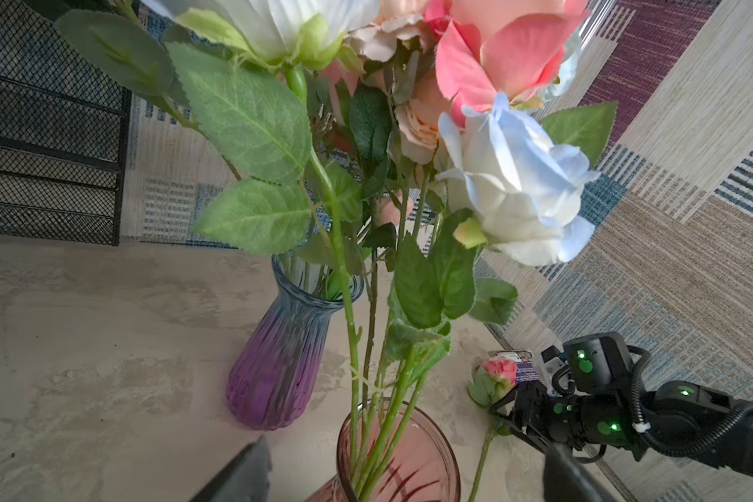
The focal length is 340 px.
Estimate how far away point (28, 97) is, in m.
0.404
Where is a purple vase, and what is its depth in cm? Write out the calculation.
Position in the image: (282, 355)
Edge pixels: (249, 338), (320, 366)
Span in pixels = sqrt((320 - 249)**2 + (366 - 338)**2) = 76 px
True span ~ 8.7 cm
Depth = focal length * true span / span in pixels = 340 * 8.7 / 76 = 38.9 cm
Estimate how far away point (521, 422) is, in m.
0.489
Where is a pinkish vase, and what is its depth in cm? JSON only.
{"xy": [396, 482], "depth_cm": 28.9}
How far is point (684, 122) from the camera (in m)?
0.644
